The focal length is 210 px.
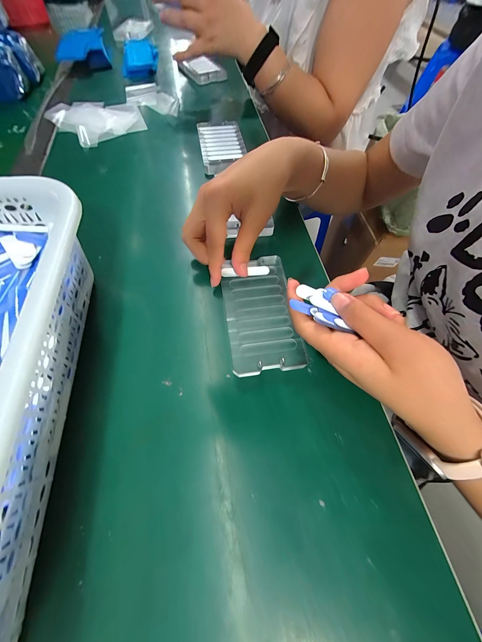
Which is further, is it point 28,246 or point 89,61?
point 89,61

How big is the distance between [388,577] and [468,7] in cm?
235.8

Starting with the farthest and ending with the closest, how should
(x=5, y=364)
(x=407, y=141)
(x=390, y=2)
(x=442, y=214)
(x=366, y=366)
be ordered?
(x=390, y=2)
(x=407, y=141)
(x=442, y=214)
(x=366, y=366)
(x=5, y=364)

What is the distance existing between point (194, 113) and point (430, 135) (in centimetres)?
37.6

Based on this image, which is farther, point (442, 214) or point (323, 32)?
point (323, 32)

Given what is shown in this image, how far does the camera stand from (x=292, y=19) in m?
0.36

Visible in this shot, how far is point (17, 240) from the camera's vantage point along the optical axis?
18.1 centimetres

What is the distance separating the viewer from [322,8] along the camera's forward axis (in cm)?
34.2

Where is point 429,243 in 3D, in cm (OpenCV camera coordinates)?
(18.5, -7.7, 21.0)

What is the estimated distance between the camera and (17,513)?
11.7cm

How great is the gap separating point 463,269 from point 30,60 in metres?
0.79

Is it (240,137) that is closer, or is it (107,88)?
(240,137)

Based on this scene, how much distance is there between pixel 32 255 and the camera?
17.2 cm

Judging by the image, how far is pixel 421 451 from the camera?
153mm

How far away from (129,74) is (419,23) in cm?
56.3

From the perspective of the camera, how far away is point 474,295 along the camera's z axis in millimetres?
173

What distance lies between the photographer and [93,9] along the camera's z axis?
615 mm

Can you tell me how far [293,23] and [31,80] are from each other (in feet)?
1.63

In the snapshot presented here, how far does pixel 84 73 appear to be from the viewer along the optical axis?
43.3 centimetres

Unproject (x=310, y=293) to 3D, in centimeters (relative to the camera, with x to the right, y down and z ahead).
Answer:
(5.6, -2.2, 17.2)

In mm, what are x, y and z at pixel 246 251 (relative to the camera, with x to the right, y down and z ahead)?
(5, -69, 214)

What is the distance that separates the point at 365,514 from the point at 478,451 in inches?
3.30

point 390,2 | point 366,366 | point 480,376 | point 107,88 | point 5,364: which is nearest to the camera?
point 5,364
